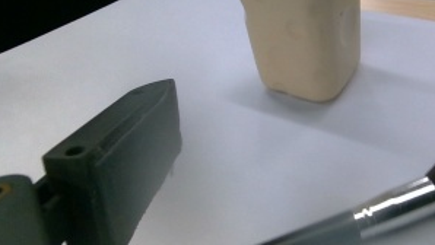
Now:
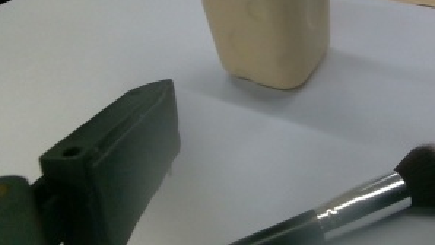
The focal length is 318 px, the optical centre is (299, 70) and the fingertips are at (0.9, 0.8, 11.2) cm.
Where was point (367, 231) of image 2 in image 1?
[400, 233]
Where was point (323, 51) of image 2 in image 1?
[354, 67]
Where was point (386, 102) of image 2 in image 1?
[415, 114]
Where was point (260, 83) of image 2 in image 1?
[296, 96]
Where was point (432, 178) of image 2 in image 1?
out of view
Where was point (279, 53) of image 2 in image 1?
[314, 68]
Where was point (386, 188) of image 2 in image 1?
[418, 192]
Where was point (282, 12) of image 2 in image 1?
[319, 31]
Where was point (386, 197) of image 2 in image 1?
[417, 201]
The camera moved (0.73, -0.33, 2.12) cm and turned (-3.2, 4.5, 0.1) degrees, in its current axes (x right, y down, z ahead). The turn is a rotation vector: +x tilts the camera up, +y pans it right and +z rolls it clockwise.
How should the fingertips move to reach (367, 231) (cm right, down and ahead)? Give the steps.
In image 1: (400, 233)
Lens distortion: small
With the camera's turn undone = (400, 233) rotated by (3.2, -4.5, -0.1) degrees = (371, 208)
Shift in y = 208 − 231 = -23 px
Pixels from centre = 208 − 70 = 138 px
Depth = (focal length × move down − pixels from centre × move ahead) / shift = (318 × (-0.33) − 138 × 2.12) / (-23) = (-104.94 − 292.56) / (-23) = -397.5 / (-23) = 17.3 cm
Right of the camera = (x − centre x) × depth / focal length = (367 − 299) × 17.3 / 318 = 3.7 cm
Down from the camera = (y − centre y) × depth / focal length = (231 − 70) × 17.3 / 318 = 8.8 cm
From the fingertips = (right, down, depth) − fingertips = (3.7, 8.8, 17.3) − (0.9, 0.8, 11.2) = (2.8, 8.0, 6.1) cm
Would the fingertips close on that exact spot? no
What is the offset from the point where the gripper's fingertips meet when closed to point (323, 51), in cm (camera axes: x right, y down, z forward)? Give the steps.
In image 1: (354, 67)
Lens distortion: small
With the camera's turn undone = (354, 67) rotated by (3.2, -4.5, -0.1) degrees = (329, 49)
Shift in x = 329 − 323 = 6 px, too small to triangulate
Depth ≈ 27.6 cm
Right of the camera = (x − centre x) × depth / focal length = (323 − 299) × 27.6 / 318 = 2.1 cm
Down from the camera = (y − centre y) × depth / focal length = (51 − 70) × 27.6 / 318 = -1.6 cm
From the fingertips = (right, down, depth) − fingertips = (2.1, -1.6, 27.6) − (0.9, 0.8, 11.2) = (1.2, -2.4, 16.4) cm
Would the fingertips close on that exact spot? no
